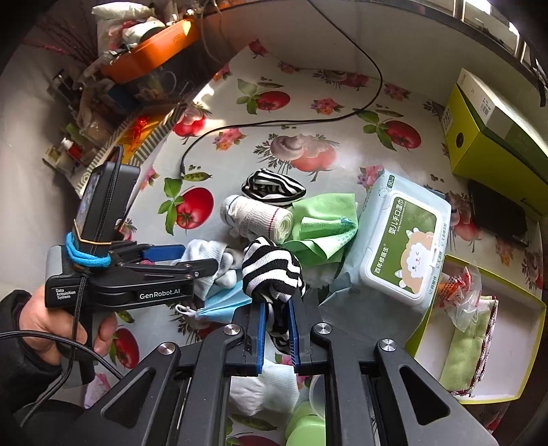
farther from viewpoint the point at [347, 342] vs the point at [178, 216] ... The point at [178, 216]
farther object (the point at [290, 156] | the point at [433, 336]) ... The point at [290, 156]
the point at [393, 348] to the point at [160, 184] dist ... 38.2 cm
